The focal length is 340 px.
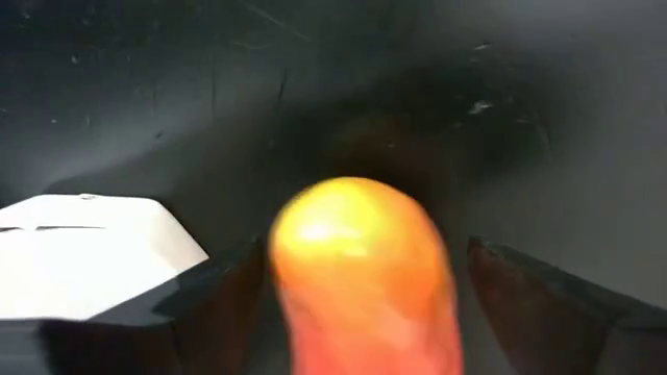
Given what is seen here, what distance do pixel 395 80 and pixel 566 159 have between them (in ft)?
0.213

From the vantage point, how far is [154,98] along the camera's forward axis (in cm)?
13.3

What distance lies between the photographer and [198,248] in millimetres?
151

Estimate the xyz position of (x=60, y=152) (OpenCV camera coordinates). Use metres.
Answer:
(-0.128, -0.018, 0.155)

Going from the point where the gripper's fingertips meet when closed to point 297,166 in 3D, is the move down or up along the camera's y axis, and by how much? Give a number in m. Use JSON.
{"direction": "up", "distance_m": 0.029}

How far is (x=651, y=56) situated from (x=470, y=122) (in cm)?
5.1

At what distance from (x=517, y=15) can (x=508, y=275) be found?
0.075 m

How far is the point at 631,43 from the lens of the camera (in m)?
0.096

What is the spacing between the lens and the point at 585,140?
0.111 m

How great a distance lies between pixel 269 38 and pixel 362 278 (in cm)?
8.4

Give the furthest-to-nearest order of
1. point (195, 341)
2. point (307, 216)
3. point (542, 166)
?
1. point (542, 166)
2. point (307, 216)
3. point (195, 341)

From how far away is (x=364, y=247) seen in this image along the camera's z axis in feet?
0.300

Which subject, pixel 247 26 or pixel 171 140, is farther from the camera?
pixel 171 140

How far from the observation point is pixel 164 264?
0.128 meters

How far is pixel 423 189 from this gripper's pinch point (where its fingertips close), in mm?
37

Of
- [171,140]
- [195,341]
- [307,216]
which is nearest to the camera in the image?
[195,341]

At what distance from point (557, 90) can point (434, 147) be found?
0.136 ft

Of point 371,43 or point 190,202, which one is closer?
point 371,43

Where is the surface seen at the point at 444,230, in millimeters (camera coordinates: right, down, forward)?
(44, 16, 138)

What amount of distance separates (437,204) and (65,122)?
16.2 centimetres

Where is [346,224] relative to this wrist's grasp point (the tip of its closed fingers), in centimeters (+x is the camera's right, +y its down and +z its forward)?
(-0.7, -1.0, -1.7)

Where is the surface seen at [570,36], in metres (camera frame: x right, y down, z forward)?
(0.069, -0.045, 0.098)

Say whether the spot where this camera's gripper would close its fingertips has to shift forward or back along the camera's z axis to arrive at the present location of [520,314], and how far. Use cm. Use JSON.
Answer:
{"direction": "back", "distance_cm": 2.9}

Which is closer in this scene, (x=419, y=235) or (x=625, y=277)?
(x=419, y=235)

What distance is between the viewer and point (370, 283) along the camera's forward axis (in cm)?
9.3

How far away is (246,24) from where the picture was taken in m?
0.113

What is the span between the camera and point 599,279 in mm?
135
